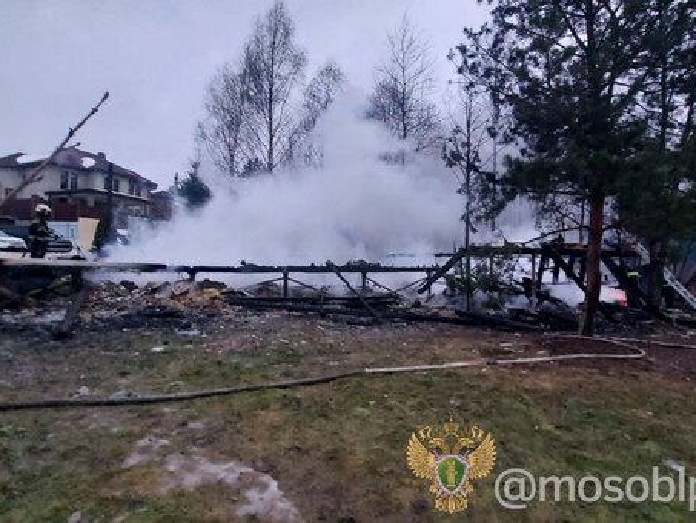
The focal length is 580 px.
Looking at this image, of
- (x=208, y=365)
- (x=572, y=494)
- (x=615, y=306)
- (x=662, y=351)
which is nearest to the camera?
(x=572, y=494)

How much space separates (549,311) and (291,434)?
24.5 ft

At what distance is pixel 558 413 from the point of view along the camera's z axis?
18.0 ft

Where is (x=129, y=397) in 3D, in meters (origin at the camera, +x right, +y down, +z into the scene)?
(-1.94, 1.22, 5.26)

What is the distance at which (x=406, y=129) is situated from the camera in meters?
24.5

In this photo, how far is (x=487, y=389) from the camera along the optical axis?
234 inches

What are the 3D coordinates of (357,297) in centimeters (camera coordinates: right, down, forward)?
(19, 73, 1162)

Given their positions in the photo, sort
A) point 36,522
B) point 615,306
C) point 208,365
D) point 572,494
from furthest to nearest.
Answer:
point 615,306 → point 208,365 → point 572,494 → point 36,522

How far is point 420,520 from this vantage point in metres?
3.77

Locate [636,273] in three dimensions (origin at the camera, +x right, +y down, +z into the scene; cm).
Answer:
(668, 27, 1298)

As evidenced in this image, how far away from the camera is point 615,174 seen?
7.52 meters

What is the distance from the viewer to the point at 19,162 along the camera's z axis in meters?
49.3

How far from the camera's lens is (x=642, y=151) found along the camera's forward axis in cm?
748

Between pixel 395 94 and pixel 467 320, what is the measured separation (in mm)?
16843

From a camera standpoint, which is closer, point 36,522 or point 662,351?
point 36,522

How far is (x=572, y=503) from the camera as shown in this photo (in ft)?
13.5

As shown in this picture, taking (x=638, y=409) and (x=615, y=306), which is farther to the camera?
(x=615, y=306)

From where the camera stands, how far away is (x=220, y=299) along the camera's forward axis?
11761 millimetres

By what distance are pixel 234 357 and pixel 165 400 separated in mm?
1901

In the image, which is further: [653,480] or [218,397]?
[218,397]

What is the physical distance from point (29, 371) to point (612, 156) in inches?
292

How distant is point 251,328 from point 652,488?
6.30 meters

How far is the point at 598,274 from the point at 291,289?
23.6 ft
